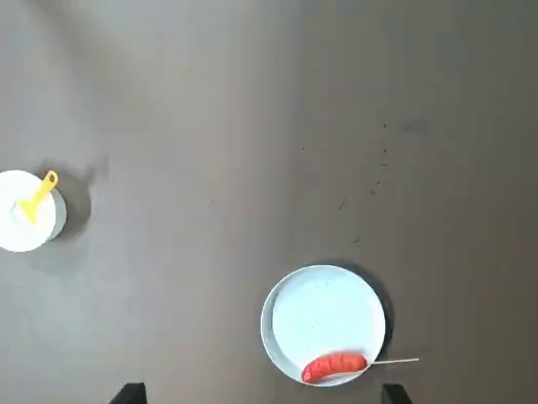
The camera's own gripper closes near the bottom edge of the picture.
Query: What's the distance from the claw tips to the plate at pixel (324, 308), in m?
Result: approximately 0.449m
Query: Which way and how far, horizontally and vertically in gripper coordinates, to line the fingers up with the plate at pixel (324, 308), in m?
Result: right 0.061m; down 0.087m
